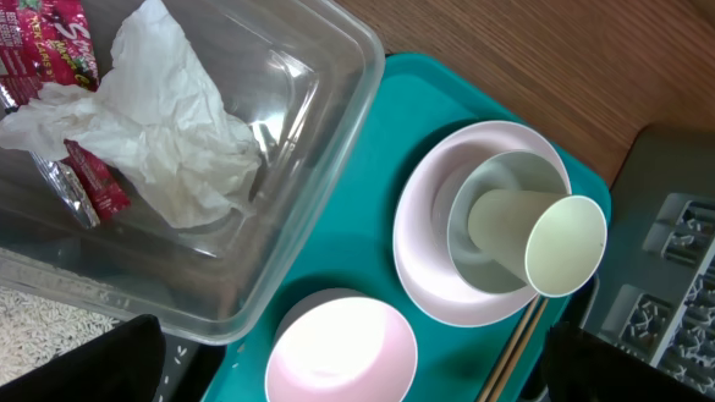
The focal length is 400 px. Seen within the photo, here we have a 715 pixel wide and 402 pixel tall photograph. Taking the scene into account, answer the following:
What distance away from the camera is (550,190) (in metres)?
0.335

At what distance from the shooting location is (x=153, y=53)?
234 millimetres

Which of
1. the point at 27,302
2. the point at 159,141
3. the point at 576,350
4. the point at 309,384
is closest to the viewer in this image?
the point at 576,350

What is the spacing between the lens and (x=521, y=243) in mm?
279

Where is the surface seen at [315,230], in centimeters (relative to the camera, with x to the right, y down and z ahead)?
(-3.3, 2.4, 32.2)

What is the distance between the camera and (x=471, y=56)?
1.117 feet

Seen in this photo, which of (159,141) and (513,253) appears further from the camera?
(513,253)

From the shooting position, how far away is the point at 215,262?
299mm

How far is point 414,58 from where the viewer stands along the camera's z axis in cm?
30.8

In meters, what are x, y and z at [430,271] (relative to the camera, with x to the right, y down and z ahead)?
(0.066, 0.063, 0.357)

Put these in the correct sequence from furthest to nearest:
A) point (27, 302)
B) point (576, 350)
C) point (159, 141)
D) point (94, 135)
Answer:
point (27, 302) → point (159, 141) → point (94, 135) → point (576, 350)

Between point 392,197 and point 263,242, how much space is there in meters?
0.114

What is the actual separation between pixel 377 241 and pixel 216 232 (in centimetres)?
13.0

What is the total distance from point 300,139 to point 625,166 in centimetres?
35.1

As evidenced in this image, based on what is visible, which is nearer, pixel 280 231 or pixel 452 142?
pixel 280 231

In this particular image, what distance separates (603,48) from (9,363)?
0.557m

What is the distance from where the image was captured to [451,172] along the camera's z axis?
34.2 centimetres

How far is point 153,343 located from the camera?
0.091m

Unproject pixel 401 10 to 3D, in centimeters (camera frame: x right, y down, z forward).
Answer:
(3.5, -15.2, 31.3)

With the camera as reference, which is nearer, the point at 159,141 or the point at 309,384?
the point at 159,141

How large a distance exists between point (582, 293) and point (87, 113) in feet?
1.474

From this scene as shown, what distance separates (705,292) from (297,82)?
1.246 ft

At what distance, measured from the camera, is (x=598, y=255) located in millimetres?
302
